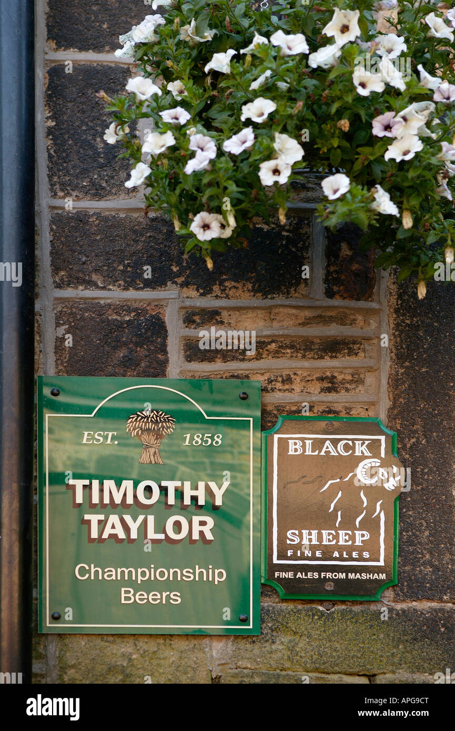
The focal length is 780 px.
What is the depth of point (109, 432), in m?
1.472
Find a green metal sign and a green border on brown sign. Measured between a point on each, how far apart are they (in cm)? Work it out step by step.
Green metal sign: at (150, 506), depth ~ 146.5 cm
Green border on brown sign: at (265, 513), depth ~ 147.0 cm
Difference across the image ~ 21.7 cm
Depth difference = 147.0 - 146.5 = 0.5 cm
Total distance = sqrt(difference across the image**2 + depth difference**2) = sqrt(21.7**2 + 0.5**2) = 21.7 cm
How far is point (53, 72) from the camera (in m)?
1.489
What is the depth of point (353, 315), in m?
1.491
